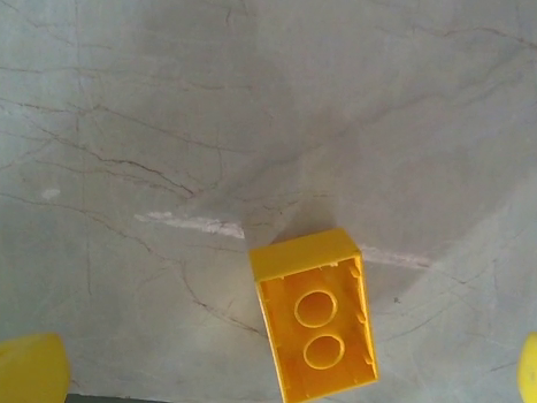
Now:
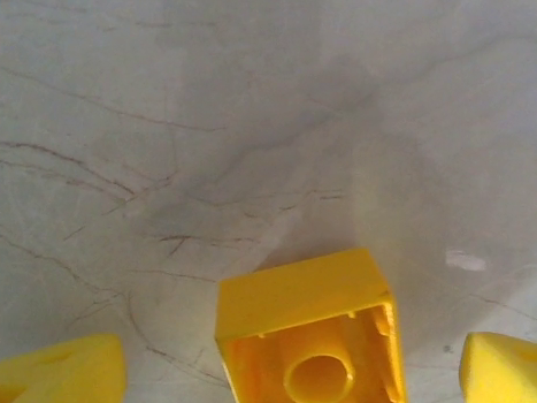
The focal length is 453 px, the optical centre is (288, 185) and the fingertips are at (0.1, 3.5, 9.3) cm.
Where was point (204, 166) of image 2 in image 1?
[239, 175]
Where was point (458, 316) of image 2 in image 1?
[402, 276]
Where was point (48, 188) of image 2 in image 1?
[137, 189]
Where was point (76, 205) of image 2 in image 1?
[154, 201]
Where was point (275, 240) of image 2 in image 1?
[283, 224]
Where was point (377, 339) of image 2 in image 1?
[351, 282]
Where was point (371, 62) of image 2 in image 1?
[346, 111]
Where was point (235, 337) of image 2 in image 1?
[266, 279]
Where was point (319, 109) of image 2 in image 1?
[313, 139]
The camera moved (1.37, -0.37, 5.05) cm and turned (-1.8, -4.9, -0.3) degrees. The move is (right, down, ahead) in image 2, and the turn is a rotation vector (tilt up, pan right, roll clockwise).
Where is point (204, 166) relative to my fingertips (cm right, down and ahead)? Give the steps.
In image 1: (239, 175)
Lens distortion: small
With the camera's turn undone = (239, 175) rotated by (1.8, 4.9, 0.3) degrees = (278, 161)
Disparity in x = 278 - 204 = 74 px
Pixels from centre = 278 - 288 = -10 px
Depth = (focal length * move right - pixels from centre * move ahead) / disparity = (453 * 1.37 - (-10) * 5.05) / 74 = (620.61 - (-50.5)) / 74 = 671.11 / 74 = 9.1 cm
Right of the camera = (x - centre x) * depth / focal length = (204 - 288) * 9.1 / 453 = -1.7 cm
Down from the camera = (y - centre y) * depth / focal length = (166 - 185) * 9.1 / 453 = -0.4 cm
From the fingertips = (right, down, depth) - fingertips = (-1.7, -0.4, 9.1) - (0.1, 3.5, 9.3) = (-1.8, -3.9, -0.2) cm
Between the fingers? no
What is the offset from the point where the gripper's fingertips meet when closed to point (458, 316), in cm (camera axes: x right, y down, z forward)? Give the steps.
In image 1: (402, 276)
Lens distortion: small
With the camera's turn undone = (402, 276) rotated by (1.8, 4.9, 0.3) degrees = (443, 264)
Disparity in y = 264 - 316 = -52 px
Pixels from centre = 264 - 185 = 79 px
Depth = (focal length * move down - pixels from centre * move ahead) / disparity = (453 * (-0.37) - 79 * 5.05) / (-52) = (-167.61 - 398.95) / (-52) = -566.56 / (-52) = 10.9 cm
Right of the camera = (x - centre x) * depth / focal length = (458 - 288) * 10.9 / 453 = 4.1 cm
Down from the camera = (y - centre y) * depth / focal length = (316 - 185) * 10.9 / 453 = 3.2 cm
From the fingertips = (right, down, depth) - fingertips = (4.1, 3.2, 10.9) - (0.1, 3.5, 9.3) = (4.0, -0.3, 1.6) cm
Between the fingers? no
